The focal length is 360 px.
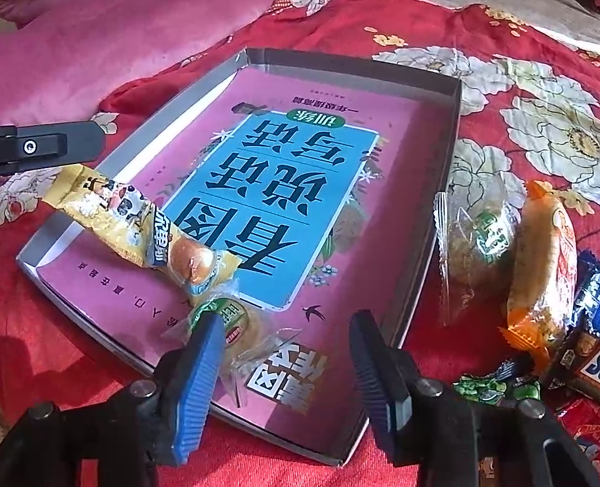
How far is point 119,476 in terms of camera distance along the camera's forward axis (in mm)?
49

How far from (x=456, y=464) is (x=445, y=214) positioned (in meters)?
0.135

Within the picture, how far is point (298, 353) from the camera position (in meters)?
0.166

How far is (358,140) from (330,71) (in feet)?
0.340

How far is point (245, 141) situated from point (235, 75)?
4.39 inches

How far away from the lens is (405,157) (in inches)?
9.66

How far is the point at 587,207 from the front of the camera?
190 millimetres

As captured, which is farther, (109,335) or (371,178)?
(371,178)

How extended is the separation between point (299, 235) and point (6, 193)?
0.303 meters

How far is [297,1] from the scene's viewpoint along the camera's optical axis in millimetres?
503

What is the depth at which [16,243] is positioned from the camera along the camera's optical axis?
0.231 meters

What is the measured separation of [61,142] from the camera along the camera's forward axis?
0.382 ft

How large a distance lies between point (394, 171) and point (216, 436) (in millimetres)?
197

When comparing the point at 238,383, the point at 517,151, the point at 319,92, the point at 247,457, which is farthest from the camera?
the point at 319,92

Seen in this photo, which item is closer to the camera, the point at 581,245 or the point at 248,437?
the point at 248,437

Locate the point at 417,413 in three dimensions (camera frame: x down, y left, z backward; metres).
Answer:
(0.041, -0.028, -0.075)

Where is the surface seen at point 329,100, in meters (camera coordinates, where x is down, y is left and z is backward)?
(-0.128, -0.027, -0.301)

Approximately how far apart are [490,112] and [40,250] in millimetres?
385

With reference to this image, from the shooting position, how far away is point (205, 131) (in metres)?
0.287

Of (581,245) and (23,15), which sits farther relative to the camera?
(23,15)

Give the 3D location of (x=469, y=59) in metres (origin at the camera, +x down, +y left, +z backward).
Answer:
(-0.221, -0.209, -0.357)

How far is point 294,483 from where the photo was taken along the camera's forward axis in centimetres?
12.9

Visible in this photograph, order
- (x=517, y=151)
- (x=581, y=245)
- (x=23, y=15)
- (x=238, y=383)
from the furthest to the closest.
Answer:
(x=23, y=15) > (x=517, y=151) > (x=581, y=245) > (x=238, y=383)
